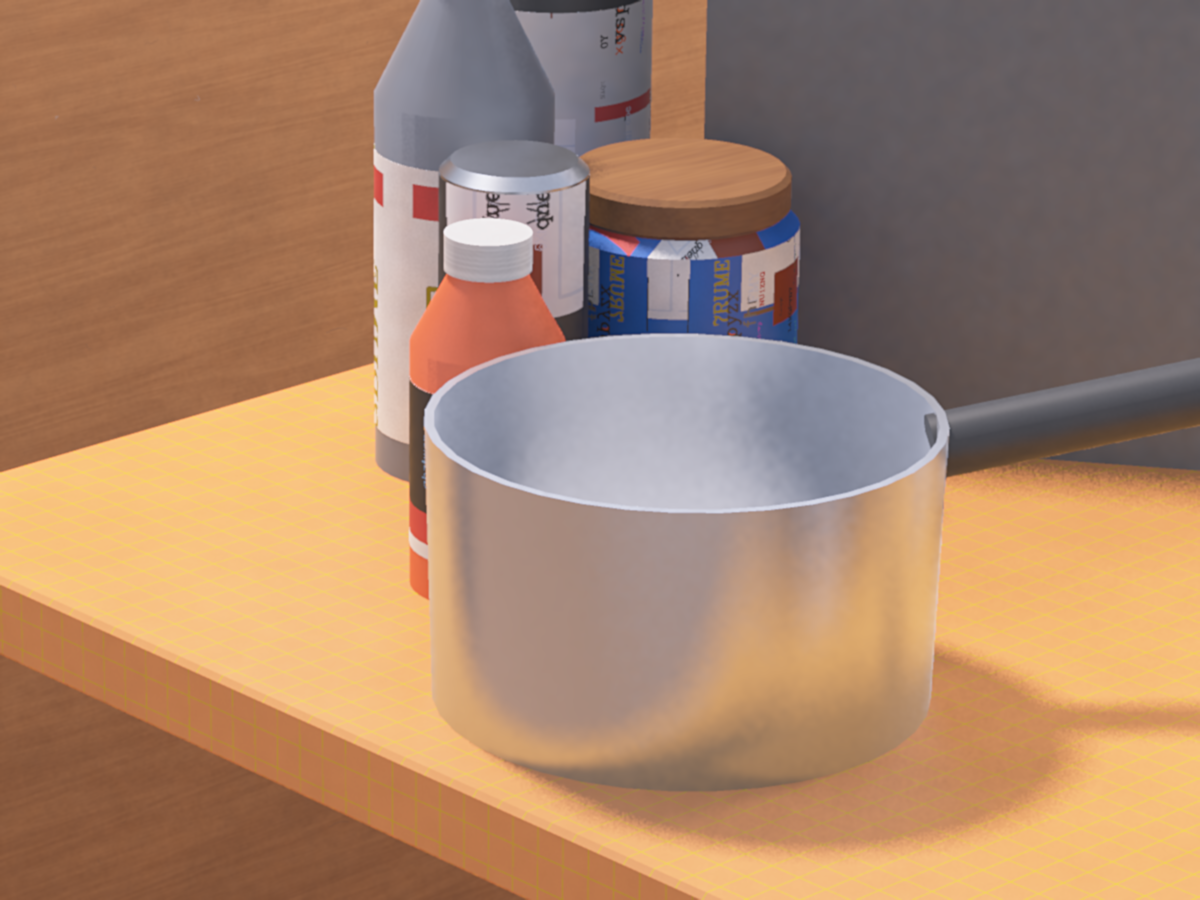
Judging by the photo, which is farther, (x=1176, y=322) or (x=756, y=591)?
(x=1176, y=322)

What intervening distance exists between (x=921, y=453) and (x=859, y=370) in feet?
0.14

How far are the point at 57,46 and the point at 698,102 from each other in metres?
0.41

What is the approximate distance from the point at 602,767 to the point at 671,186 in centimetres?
28.1

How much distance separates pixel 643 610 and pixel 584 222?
0.24 meters

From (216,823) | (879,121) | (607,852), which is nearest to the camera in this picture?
(607,852)

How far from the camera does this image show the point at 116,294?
89.46 inches

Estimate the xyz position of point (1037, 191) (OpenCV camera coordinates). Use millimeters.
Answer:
(160, -94, 1852)

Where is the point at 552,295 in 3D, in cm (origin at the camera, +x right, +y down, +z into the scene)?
(-1.7, -5.4, 177.1)

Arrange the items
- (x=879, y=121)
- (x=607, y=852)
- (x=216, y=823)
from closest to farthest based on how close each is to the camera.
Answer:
(x=607, y=852) → (x=879, y=121) → (x=216, y=823)

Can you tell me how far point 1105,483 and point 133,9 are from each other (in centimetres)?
57.9

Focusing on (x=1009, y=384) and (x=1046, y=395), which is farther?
(x=1009, y=384)

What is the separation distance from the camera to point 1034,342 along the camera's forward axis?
6.140 feet

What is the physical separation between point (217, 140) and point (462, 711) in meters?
0.71

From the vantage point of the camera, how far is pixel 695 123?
2.51 metres

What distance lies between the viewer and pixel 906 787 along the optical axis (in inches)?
63.14

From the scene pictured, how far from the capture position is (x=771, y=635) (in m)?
1.58

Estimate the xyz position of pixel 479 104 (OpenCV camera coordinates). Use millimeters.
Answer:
(-43, -123, 1801)

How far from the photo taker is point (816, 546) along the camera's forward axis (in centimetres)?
157.8

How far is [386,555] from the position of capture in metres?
1.78

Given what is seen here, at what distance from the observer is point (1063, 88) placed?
1.84 m

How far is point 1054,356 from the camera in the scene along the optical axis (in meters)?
1.87
